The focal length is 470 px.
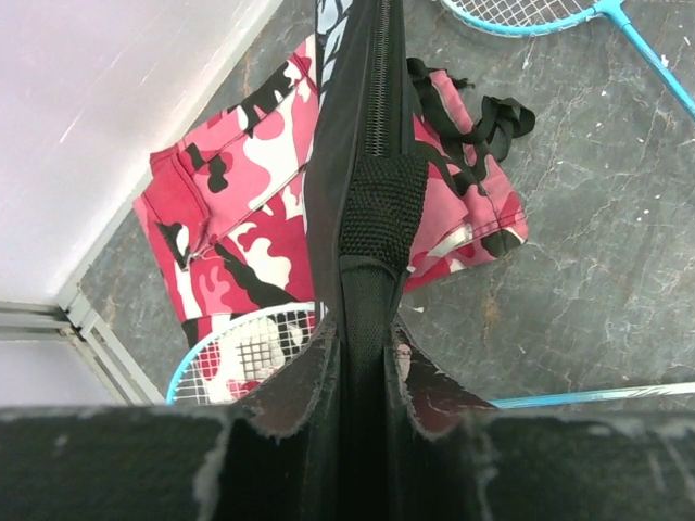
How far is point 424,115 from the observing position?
38.9 centimetres

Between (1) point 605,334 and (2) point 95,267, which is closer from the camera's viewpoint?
(1) point 605,334

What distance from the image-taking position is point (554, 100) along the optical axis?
372 millimetres

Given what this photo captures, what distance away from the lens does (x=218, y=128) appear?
45.0 centimetres

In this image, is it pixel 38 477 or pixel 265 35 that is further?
pixel 265 35

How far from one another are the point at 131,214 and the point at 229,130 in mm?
166

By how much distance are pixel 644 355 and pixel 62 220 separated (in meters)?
0.56

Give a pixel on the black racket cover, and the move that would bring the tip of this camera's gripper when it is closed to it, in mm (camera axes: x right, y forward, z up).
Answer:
(367, 119), offset (0, -27, 56)

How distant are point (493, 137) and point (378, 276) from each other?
30.1cm

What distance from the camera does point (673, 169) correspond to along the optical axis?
0.33m

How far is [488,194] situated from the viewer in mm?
354

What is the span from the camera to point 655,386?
303 millimetres

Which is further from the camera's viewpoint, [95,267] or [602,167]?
[95,267]

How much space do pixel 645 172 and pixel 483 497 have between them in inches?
15.01

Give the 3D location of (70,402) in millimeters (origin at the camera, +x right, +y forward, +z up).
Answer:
(-280, 485, -143)

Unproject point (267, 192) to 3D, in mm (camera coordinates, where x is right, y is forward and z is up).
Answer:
(-69, 414, 59)

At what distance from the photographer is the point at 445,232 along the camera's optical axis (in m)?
0.35

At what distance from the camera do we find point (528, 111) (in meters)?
0.37
